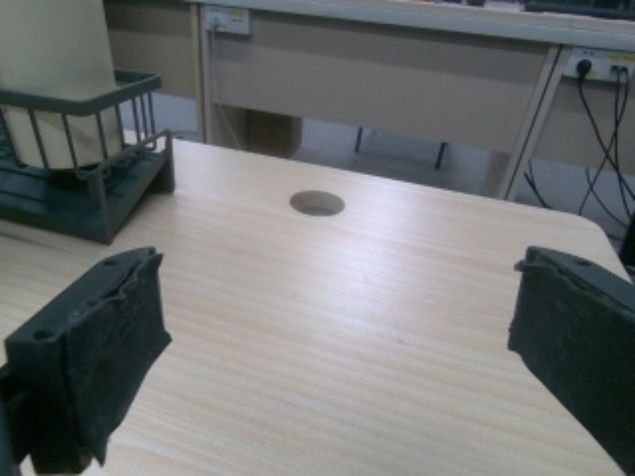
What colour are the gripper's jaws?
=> Black
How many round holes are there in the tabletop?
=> One
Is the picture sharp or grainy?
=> Grainy
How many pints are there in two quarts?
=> There are four pints in two quarts.
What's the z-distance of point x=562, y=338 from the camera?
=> 0.3 ft
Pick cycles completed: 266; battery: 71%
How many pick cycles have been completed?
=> 266 pick cycles
